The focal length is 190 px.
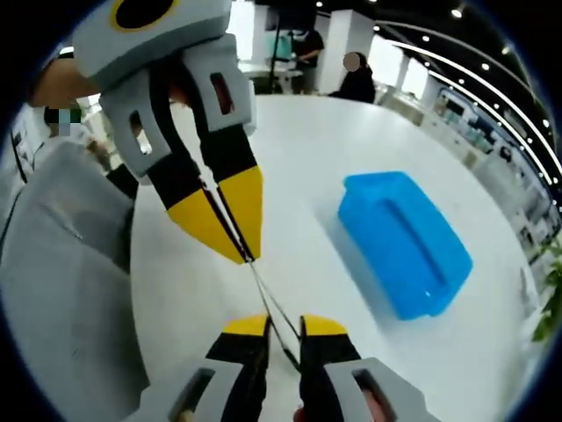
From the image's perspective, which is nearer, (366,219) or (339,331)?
(339,331)

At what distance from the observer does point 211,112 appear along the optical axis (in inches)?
2.78

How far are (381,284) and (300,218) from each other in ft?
0.39

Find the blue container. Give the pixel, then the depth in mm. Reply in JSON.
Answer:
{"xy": [404, 242], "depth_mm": 210}

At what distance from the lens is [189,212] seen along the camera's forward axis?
81 millimetres

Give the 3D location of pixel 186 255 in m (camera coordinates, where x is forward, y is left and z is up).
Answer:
(0.173, 0.101, -0.034)

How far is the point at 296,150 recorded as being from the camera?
320 millimetres

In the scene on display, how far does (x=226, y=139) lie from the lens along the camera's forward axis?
7.7cm

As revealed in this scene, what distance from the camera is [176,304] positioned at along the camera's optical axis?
0.459 feet

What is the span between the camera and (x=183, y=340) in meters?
0.12

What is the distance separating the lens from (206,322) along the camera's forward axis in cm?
13.6

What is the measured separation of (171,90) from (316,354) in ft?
0.51

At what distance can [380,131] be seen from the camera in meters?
0.48

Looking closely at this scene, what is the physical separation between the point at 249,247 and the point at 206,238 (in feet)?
0.08

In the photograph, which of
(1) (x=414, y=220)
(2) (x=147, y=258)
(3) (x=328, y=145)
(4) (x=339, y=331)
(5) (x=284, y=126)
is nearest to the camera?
(4) (x=339, y=331)

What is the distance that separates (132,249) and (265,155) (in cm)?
24.8

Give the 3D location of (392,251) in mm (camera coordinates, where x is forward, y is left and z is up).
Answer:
(152, -102, -27)
